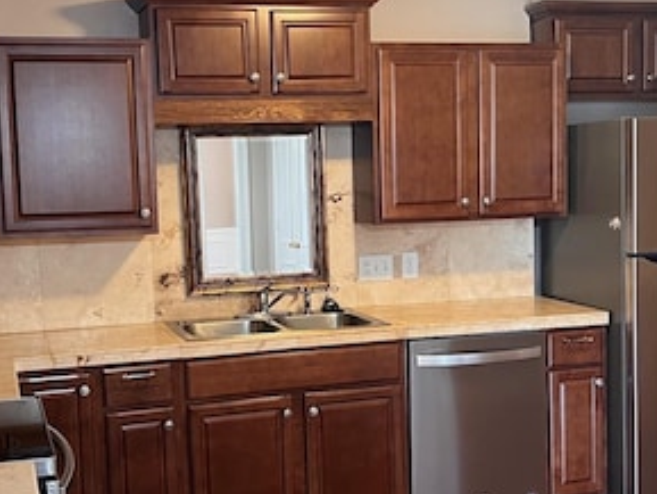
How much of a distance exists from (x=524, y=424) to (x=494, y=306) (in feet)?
1.87

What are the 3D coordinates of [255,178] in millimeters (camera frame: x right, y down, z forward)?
(-299, -280, 4508)

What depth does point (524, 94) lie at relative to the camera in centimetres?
452

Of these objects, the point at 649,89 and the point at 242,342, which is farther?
the point at 649,89

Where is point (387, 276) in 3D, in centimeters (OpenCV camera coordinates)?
(26, 13, 472)

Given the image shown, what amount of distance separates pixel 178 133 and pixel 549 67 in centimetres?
156

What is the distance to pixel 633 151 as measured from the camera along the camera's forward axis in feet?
13.7

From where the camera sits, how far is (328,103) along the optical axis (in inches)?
168

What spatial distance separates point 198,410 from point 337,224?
1.12 m

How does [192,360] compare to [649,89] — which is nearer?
[192,360]

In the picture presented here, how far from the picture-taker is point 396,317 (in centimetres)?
441

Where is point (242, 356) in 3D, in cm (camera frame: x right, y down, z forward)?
(-31, 40, 395)

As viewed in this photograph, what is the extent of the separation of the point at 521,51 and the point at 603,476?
1783 millimetres

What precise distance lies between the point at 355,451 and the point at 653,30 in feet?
7.51

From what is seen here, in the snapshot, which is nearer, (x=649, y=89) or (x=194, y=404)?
(x=194, y=404)

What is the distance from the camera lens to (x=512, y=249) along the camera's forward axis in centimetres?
490

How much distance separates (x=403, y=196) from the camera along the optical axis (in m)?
4.40

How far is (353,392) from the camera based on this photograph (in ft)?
13.4

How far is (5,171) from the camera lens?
3.91m

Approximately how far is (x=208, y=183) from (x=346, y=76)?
2.34ft

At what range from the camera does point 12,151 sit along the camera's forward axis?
3918 millimetres
